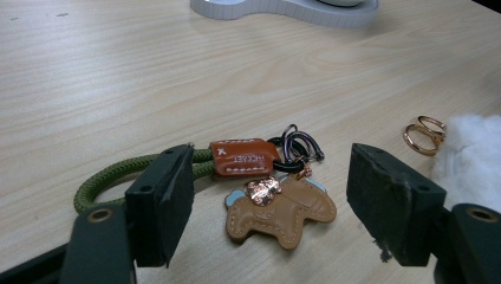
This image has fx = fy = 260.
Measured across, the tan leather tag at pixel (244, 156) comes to 0.021 metres.
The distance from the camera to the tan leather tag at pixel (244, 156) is 0.139 metres.
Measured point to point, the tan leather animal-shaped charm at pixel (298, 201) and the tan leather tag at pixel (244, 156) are 0.037 metres apart.
